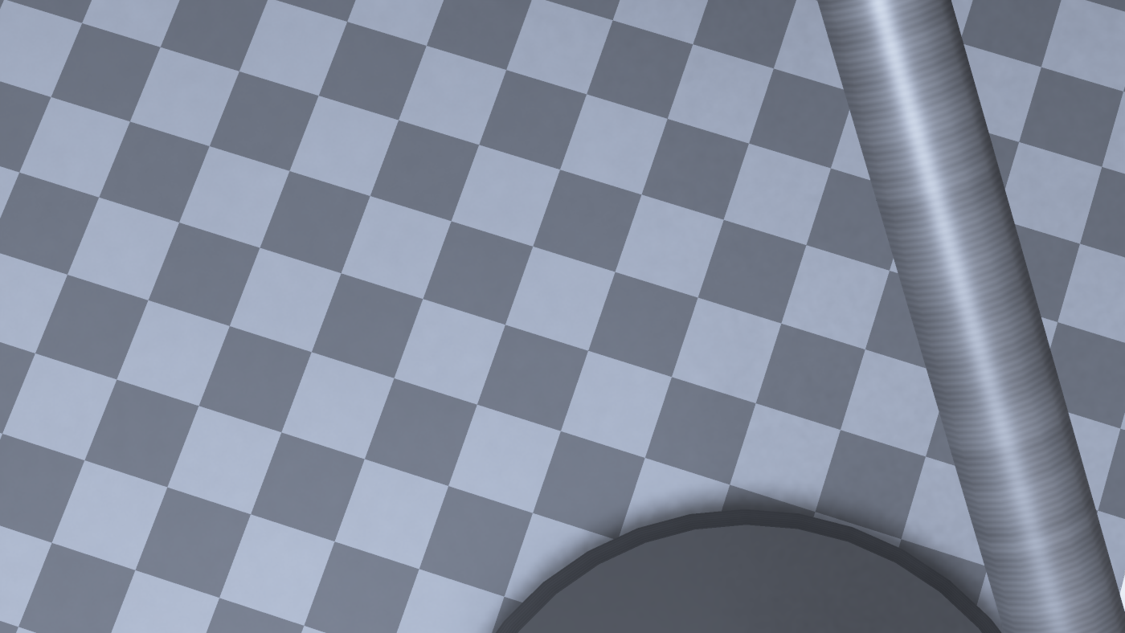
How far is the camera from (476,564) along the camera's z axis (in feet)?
2.07

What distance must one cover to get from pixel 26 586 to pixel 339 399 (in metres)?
0.09

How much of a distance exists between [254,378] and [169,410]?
0.88 inches

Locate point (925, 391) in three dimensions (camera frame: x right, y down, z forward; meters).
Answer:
(0.090, 0.019, 0.644)

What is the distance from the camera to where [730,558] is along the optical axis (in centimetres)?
61.1

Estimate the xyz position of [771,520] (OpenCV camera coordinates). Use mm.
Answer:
(50, 49, 616)

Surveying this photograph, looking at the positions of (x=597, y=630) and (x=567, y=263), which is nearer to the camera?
(x=597, y=630)

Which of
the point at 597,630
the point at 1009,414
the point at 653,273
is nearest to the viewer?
the point at 1009,414

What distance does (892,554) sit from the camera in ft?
2.01

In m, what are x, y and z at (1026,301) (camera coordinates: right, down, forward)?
(0.043, -0.001, 0.242)

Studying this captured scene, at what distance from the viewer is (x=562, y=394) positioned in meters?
0.64

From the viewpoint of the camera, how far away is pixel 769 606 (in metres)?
0.61

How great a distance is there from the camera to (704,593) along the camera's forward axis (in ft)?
2.00

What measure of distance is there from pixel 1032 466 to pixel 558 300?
412 mm

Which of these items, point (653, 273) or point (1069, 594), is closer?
point (1069, 594)

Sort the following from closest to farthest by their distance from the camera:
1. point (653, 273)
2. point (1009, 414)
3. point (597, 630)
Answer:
1. point (1009, 414)
2. point (597, 630)
3. point (653, 273)

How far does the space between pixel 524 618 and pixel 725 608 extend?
47mm

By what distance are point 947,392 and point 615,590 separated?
37.0 centimetres

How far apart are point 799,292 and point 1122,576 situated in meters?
0.11

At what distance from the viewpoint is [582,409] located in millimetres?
643

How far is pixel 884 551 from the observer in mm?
613

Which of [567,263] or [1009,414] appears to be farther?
[567,263]

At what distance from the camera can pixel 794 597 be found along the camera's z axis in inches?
23.94
